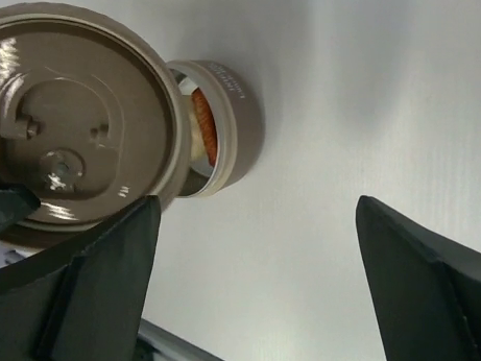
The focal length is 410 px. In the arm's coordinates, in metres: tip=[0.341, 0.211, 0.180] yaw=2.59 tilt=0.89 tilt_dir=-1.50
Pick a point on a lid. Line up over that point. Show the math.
Lid: pixel (43, 101)
Spot straight below the gripper: (399, 145)
Offset right in the image ~ -0.104 m
Offset up in the image ~ 0.036 m
Image right, in the arm's axes = (cos(yaw), sin(yaw)) = (cos(2.59), sin(2.59)) = (-0.852, 0.524)
Image up, in the arm's axes = (-sin(yaw), cos(yaw)) = (-0.524, -0.852)
Move = offset right * image right + offset up * image up = -0.104 * (-0.852, 0.524) + 0.036 * (-0.524, -0.852) = (0.070, -0.085) m
Goal = tip + move = (0.341, 0.211) + (0.070, -0.085) = (0.411, 0.126) m
Length of the move = sqrt(0.070**2 + (-0.085)**2) = 0.110 m
Lined up before moving (within 0.02 m)? 0.110 >= 0.02, so no
